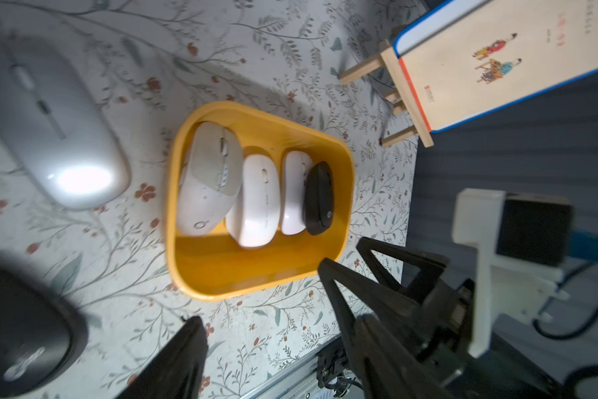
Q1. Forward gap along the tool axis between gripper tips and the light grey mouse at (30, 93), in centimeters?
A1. Approx. 9.2 centimeters.

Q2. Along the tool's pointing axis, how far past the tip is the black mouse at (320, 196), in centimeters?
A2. The black mouse at (320, 196): 19.3 centimeters.

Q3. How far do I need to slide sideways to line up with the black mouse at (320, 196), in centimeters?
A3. Something like 5.4 centimeters to the right.

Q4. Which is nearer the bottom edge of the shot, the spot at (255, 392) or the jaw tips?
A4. The spot at (255, 392) is closer to the bottom edge than the jaw tips.

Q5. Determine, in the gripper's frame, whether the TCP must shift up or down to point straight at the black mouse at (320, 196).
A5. Move the gripper down.

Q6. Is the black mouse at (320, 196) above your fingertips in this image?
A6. Yes.

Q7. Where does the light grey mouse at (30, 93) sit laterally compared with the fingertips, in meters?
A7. Close to 0.157 meters to the left.

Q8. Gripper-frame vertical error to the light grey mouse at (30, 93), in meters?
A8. Move the gripper 0.080 meters up.

